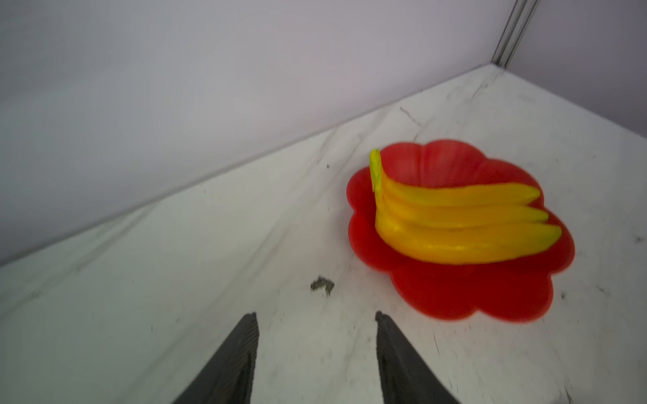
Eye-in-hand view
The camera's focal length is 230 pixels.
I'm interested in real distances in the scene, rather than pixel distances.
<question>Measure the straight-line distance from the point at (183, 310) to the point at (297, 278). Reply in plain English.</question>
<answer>Somewhere around 16.0 cm.</answer>
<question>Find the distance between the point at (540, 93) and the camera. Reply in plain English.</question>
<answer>46.8 cm.</answer>
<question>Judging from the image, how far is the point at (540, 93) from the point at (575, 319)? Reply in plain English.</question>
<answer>Straight line: 43.2 cm.</answer>
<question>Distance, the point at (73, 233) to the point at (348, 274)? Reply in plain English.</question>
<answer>Close to 52.4 cm.</answer>
